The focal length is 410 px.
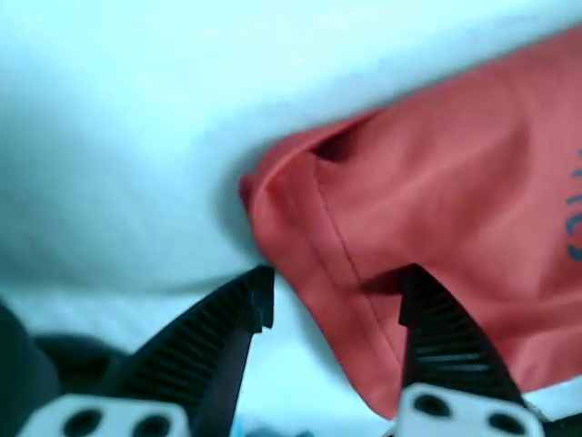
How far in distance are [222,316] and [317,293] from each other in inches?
1.59

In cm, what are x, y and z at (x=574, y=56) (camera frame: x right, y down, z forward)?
(6.5, -3.5, 9.1)

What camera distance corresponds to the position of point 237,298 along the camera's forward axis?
110 mm

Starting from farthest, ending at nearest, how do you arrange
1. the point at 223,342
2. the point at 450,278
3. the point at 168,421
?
the point at 450,278 > the point at 223,342 > the point at 168,421

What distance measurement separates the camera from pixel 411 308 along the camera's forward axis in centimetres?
10.5

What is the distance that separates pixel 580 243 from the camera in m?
0.12

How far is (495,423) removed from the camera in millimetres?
72

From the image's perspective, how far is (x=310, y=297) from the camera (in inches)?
5.26

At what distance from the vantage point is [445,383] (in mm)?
80

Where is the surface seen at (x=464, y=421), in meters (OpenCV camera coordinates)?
(0.031, 0.036, 0.071)

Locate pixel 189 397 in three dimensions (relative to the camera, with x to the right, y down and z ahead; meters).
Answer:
(-0.018, 0.036, 0.081)

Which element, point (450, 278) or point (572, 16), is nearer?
point (572, 16)

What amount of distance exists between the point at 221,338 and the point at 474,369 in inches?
2.15

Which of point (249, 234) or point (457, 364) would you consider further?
point (249, 234)

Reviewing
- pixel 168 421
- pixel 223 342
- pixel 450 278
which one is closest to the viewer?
pixel 168 421

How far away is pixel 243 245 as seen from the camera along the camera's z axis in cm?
11.8

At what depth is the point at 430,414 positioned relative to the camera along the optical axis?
0.247 ft

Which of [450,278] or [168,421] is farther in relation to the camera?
[450,278]

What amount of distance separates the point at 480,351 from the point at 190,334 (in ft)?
0.21

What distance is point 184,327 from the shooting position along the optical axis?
0.320 feet
